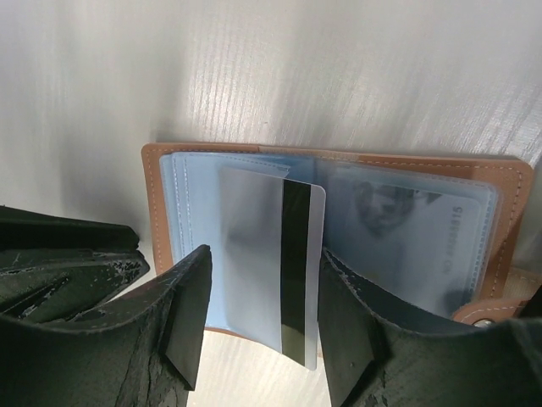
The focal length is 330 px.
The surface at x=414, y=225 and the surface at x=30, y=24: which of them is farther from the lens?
the surface at x=30, y=24
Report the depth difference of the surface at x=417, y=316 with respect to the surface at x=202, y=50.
-0.071 metres
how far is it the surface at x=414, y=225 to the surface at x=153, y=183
0.124 metres
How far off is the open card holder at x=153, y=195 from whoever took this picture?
0.171 metres
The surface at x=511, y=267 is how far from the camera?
0.126 metres
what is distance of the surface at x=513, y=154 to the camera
0.118 metres
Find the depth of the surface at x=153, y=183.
0.169 metres
